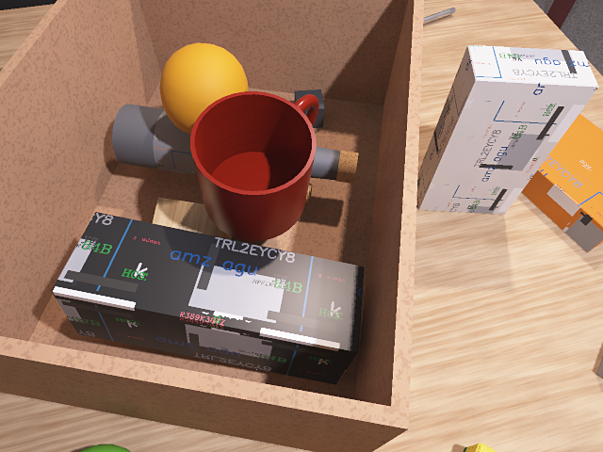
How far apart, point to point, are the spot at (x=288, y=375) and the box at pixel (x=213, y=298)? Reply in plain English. Looks like 0.099 meters.
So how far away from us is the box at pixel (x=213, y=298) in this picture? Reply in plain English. Approximately 0.313 meters.
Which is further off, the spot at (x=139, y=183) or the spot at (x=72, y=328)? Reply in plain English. It would be the spot at (x=139, y=183).
